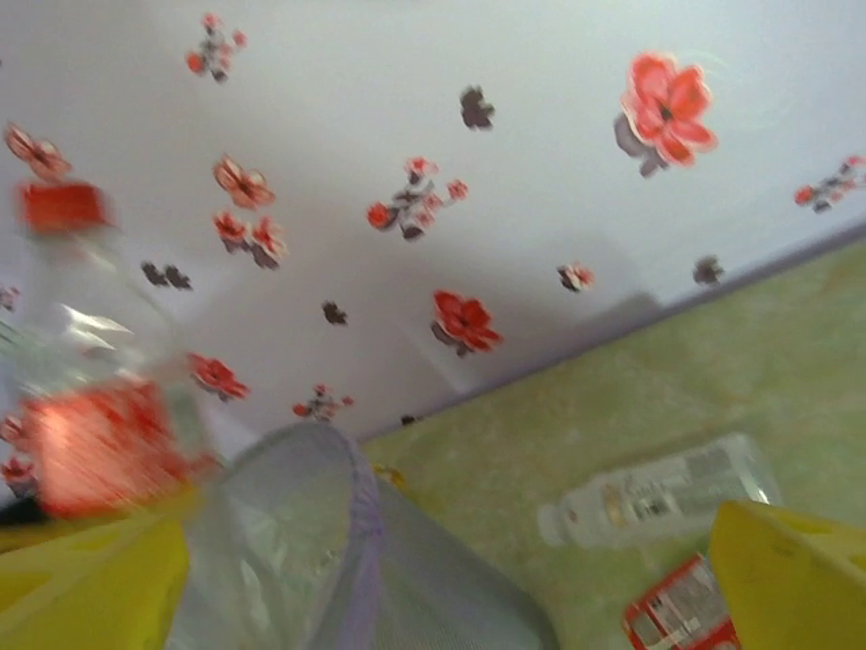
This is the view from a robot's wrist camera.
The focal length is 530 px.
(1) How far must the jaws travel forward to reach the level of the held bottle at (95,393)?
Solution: 4.1in
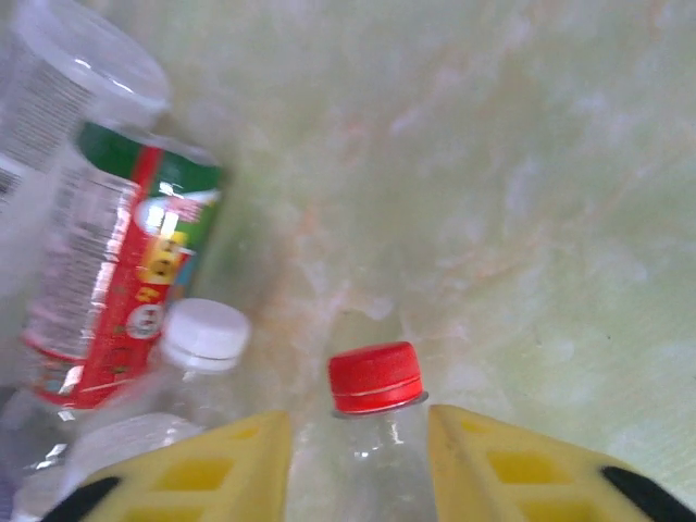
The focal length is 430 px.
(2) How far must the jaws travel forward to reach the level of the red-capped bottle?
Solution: 1.3in
